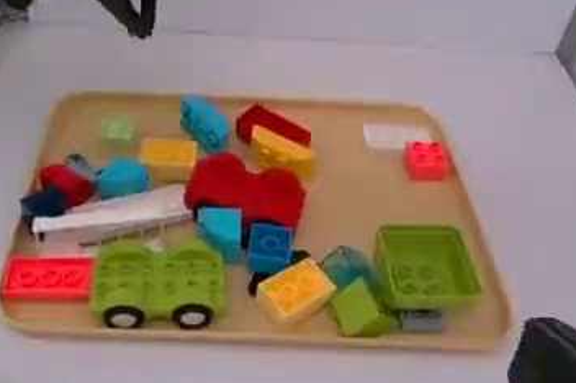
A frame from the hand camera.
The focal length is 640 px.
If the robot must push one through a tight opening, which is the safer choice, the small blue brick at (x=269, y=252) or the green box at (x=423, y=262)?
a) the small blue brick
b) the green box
a
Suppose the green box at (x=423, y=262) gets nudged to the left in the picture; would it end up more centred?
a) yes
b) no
a
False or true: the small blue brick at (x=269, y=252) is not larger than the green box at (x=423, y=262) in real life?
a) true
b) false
a
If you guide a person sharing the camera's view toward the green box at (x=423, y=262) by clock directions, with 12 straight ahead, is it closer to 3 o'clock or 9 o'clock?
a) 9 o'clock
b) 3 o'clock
b
